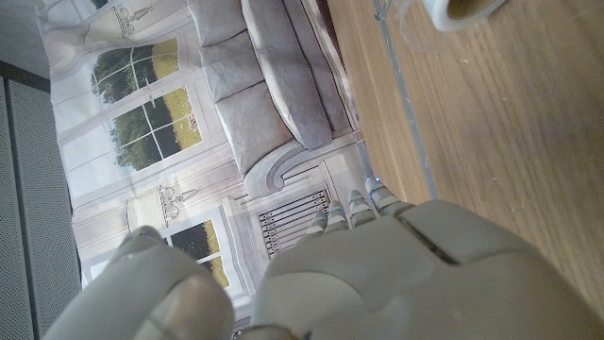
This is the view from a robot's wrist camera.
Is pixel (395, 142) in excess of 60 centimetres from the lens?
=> nope
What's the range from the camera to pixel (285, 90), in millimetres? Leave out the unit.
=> 536
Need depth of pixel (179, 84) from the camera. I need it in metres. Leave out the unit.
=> 0.563
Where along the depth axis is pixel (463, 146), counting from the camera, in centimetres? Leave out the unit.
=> 18.2
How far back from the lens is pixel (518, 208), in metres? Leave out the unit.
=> 0.144
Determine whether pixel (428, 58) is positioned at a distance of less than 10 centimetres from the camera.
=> nope
